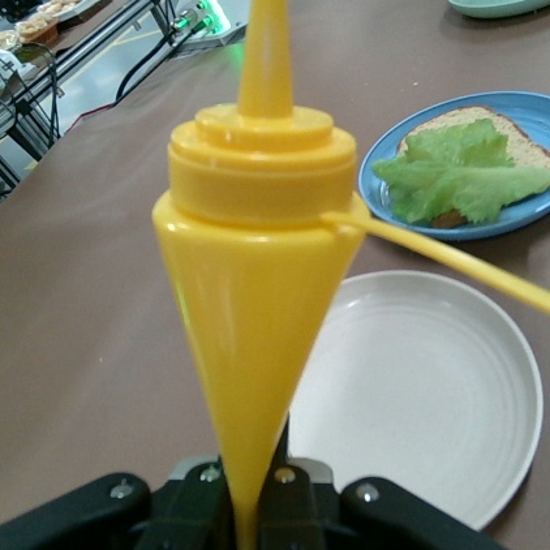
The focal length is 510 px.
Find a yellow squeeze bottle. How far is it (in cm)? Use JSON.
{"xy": [257, 266], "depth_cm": 9.6}
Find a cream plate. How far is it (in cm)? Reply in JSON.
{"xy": [419, 395], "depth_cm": 32.2}
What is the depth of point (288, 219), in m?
0.099
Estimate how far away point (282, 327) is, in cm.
10.2
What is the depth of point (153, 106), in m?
0.900
